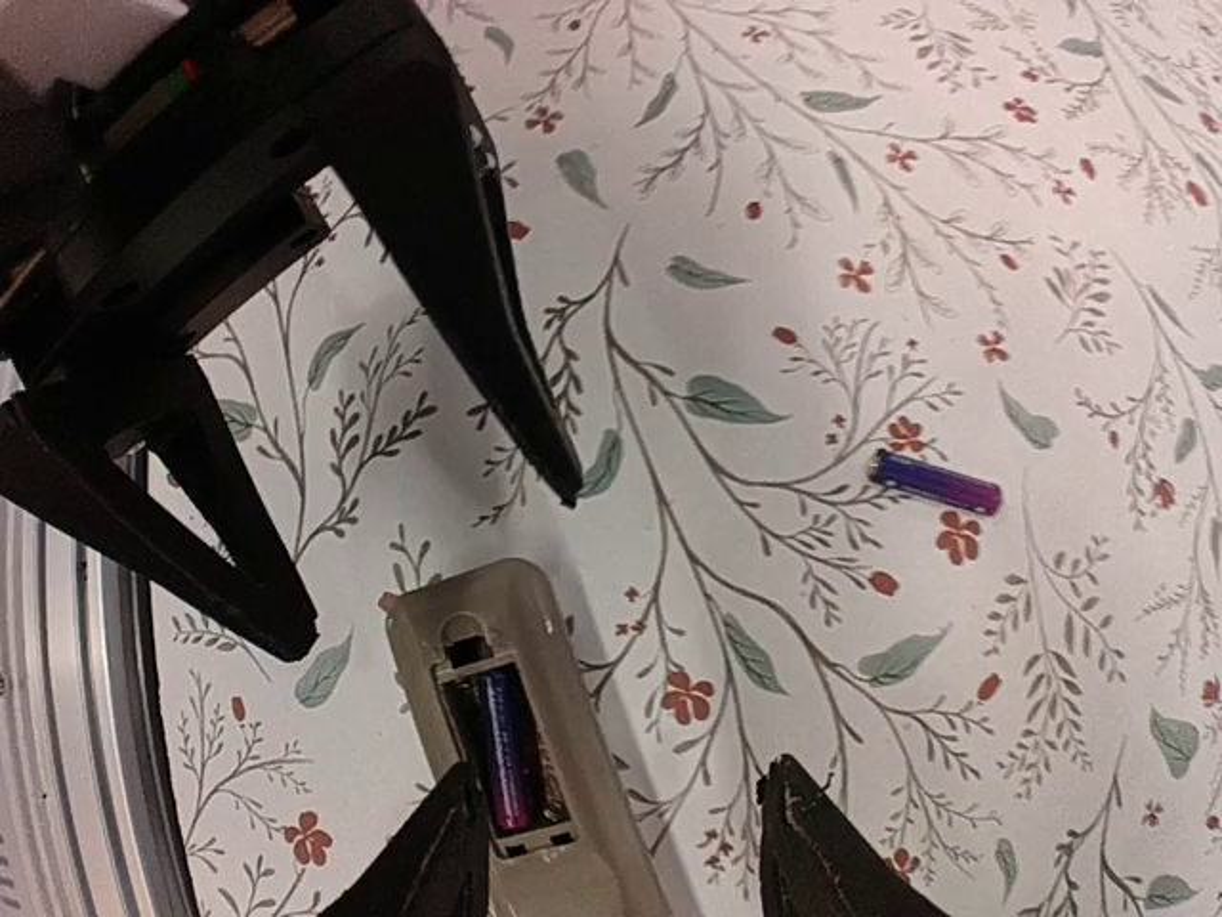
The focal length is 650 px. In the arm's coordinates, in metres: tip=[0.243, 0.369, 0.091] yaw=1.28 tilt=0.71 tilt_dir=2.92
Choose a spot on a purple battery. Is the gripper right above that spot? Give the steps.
Purple battery: at (951, 488)
Going straight down, the gripper lands at: (640, 718)
Offset right in the picture ≈ 0.096 m
Offset up in the picture ≈ 0.061 m
Picture right, in the arm's axes = (cos(yaw), sin(yaw)) = (cos(1.28), sin(1.28)) = (0.287, 0.958)
Picture up, in the arm's axes = (-sin(yaw), cos(yaw)) = (-0.958, 0.287)
Move = offset right × picture right + offset up × picture up = 0.096 × (0.287, 0.958) + 0.061 × (-0.958, 0.287) = (-0.031, 0.109) m
Target = tip + move = (0.243, 0.369) + (-0.031, 0.109) = (0.212, 0.478) m
Length of the move = √((-0.031)² + 0.109²) = 0.113 m
Lined up (within 0.02 m)? 0.113 ≥ 0.02, so no
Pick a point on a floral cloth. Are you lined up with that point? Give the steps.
Floral cloth: at (821, 234)
Going straight down, the gripper lands at: (640, 718)
Offset right in the picture ≈ 0.068 m
Offset up in the picture ≈ 0.154 m
Picture right, in the arm's axes = (cos(yaw), sin(yaw)) = (cos(1.28), sin(1.28)) = (0.287, 0.958)
Picture up, in the arm's axes = (-sin(yaw), cos(yaw)) = (-0.958, 0.287)
Move = offset right × picture right + offset up × picture up = 0.068 × (0.287, 0.958) + 0.154 × (-0.958, 0.287) = (-0.128, 0.109) m
Target = tip + move = (0.243, 0.369) + (-0.128, 0.109) = (0.115, 0.478) m
Length of the move = √((-0.128)² + 0.109²) = 0.168 m
Lined up (within 0.02 m)? 0.168 ≥ 0.02, so no
